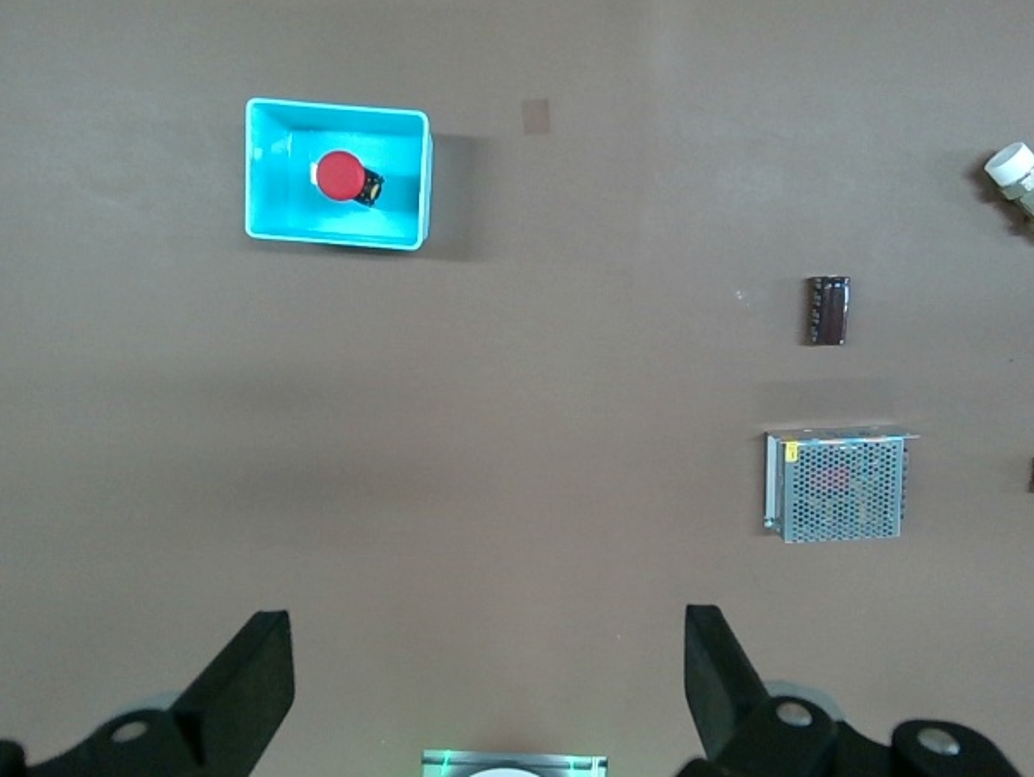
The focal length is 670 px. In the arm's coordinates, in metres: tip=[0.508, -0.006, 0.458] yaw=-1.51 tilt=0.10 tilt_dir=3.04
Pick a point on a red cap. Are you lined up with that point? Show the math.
Red cap: at (340, 174)
Going straight down, the gripper lands at: (531, 346)
Offset right in the image ≈ -0.145 m
Offset up in the image ≈ 0.152 m
Image right, in the arm's axes = (cos(yaw), sin(yaw)) = (cos(-1.51), sin(-1.51)) = (0.061, -0.998)
Image up, in the arm's axes = (-sin(yaw), cos(yaw)) = (0.998, 0.061)
Move = offset right · image right + offset up · image up = -0.145 · (0.061, -0.998) + 0.152 · (0.998, 0.061) = (0.143, 0.154) m
Target = tip + move = (0.508, -0.006) + (0.143, 0.154) = (0.651, 0.148) m
Length of the move = √(0.143² + 0.154²) = 0.210 m
Lined up (within 0.02 m)? 0.210 ≥ 0.02, so no
